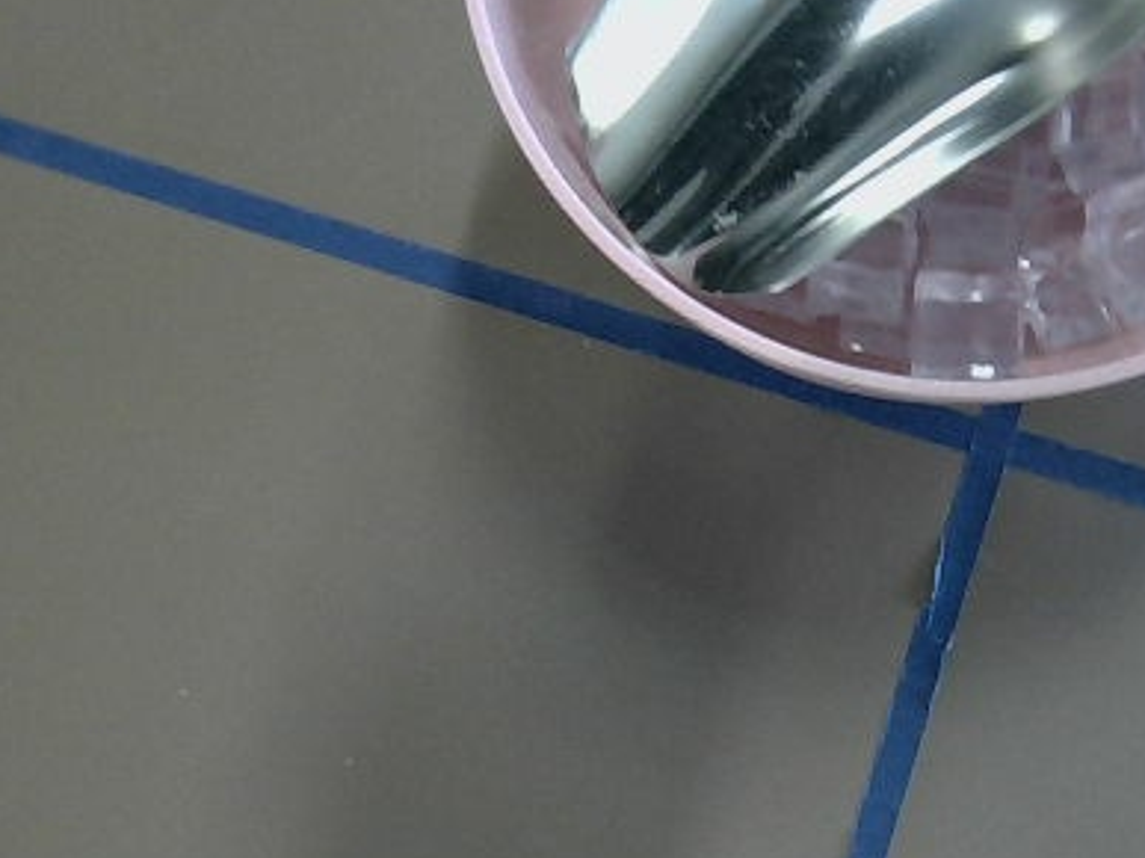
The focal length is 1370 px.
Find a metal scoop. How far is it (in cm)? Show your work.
Location: (841, 13)
Edge pixels: (572, 63), (1105, 63)
Span in the image = 1105 - 572 = 533 px
Real span ≈ 11.3 cm
Depth = focal length × real span / span in the image = 1370 × 11.3 / 533 = 29.0 cm
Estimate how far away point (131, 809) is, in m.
0.351
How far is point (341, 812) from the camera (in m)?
0.351
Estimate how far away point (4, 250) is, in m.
0.365
